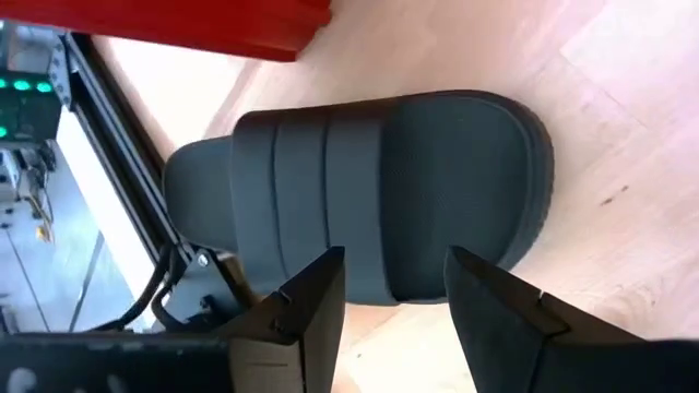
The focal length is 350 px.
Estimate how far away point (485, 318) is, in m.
0.078
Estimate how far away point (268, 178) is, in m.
0.167
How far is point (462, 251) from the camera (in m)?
0.100
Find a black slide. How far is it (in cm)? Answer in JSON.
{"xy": [397, 178], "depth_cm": 14.8}
